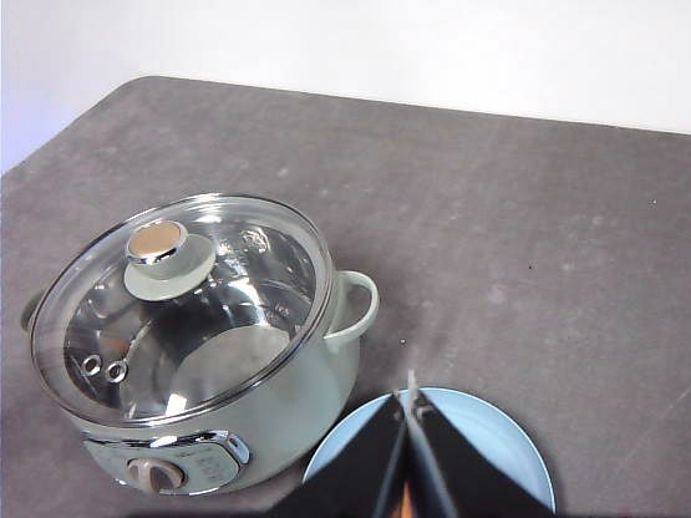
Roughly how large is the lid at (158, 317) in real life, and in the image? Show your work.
Physical size ~ 23.4 cm
Opposite edges: (38, 367), (325, 249)
Size in the image = sqrt((325 - 38)**2 + (367 - 249)**2) = 310 px
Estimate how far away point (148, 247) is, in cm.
41.7
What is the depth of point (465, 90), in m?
0.823
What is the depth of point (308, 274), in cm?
49.2
